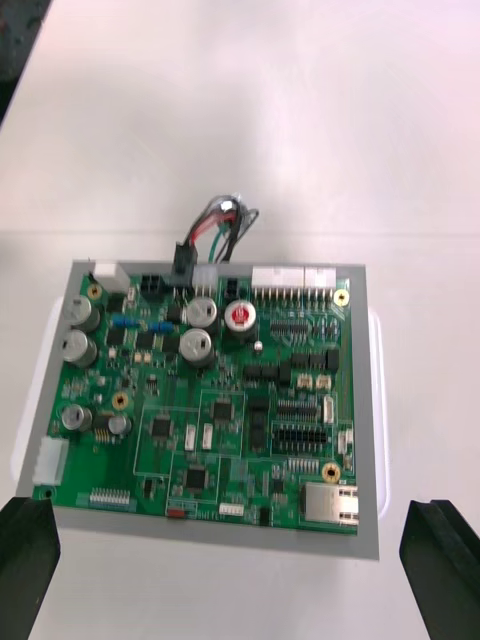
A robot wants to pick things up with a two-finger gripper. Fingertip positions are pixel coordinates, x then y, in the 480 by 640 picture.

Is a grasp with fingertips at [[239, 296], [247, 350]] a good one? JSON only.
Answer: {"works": true}

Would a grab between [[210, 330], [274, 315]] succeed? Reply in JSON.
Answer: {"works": false, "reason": "blocked"}

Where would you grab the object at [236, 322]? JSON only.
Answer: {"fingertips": [[240, 293], [244, 354]]}

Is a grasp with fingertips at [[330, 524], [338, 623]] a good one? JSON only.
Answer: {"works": false, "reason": "finger_hits_object"}

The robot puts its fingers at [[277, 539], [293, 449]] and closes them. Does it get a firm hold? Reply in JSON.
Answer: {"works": false, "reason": "slips"}

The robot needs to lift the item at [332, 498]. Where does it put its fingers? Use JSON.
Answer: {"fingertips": [[326, 462], [329, 551]]}

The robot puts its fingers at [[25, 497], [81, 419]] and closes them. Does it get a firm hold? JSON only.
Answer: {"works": false, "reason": "blocked"}

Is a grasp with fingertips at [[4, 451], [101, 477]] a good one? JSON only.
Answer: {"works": true}

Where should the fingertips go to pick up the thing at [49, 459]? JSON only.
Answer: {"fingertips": [[25, 459], [82, 462]]}

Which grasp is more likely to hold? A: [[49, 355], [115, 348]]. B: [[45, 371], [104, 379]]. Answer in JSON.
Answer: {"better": "A", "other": "slips"}

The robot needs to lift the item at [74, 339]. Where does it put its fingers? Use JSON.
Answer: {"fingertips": [[51, 364], [112, 338]]}

